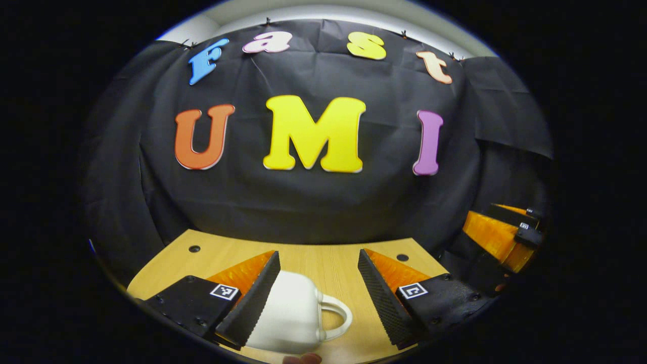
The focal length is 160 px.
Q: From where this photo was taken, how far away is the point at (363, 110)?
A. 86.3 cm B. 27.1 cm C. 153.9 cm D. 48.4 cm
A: D. 48.4 cm
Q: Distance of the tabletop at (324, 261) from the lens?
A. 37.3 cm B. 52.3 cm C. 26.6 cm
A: B. 52.3 cm
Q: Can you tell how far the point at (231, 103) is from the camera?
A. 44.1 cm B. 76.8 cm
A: A. 44.1 cm
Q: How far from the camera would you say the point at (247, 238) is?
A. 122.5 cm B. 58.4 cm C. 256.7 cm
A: B. 58.4 cm
